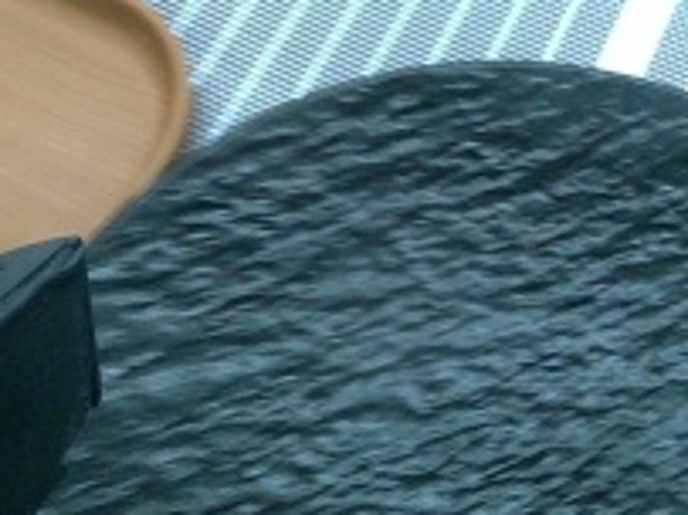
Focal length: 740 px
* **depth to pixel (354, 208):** 15.5 cm
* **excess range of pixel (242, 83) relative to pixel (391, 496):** 4.2 cm
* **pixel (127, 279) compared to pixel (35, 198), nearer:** pixel (127, 279)
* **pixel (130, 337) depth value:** 14.9 cm
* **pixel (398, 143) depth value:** 15.6 cm
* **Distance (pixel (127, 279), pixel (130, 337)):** 1.2 cm
